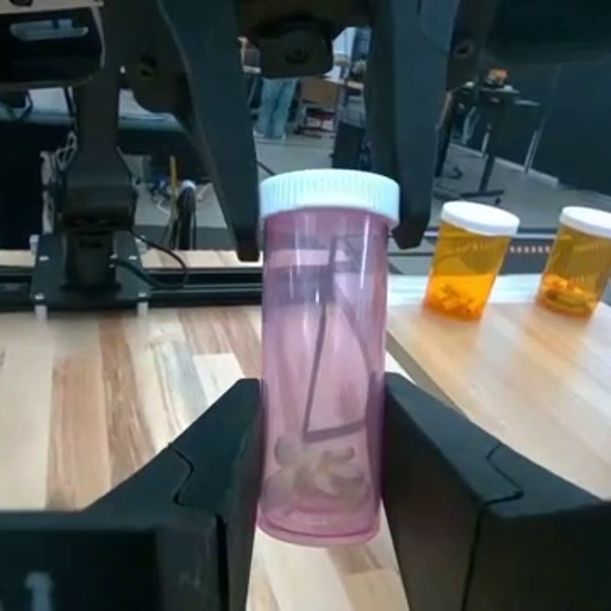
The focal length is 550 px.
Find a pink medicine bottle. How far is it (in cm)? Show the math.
Location: (323, 347)
Opposite edges: (326, 544), (330, 170)
Apparent size = √((330 − 326)² + (544 − 170)²) = 374 px
Physical size ≈ 6.9 cm
Distance = focal length × physical size / apparent size = 550 × 6.9 / 374 = 10.1 cm
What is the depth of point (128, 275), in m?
0.641
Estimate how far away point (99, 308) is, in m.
0.599
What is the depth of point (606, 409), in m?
0.275
